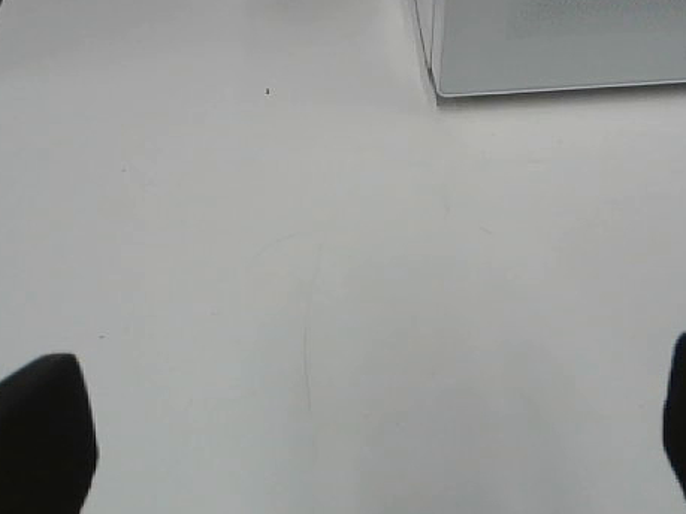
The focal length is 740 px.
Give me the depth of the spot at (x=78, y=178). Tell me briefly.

The depth at the spot at (x=78, y=178) is 20.6 inches.

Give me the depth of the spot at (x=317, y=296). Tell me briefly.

The depth at the spot at (x=317, y=296) is 17.7 inches.

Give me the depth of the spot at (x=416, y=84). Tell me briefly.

The depth at the spot at (x=416, y=84) is 22.4 inches.

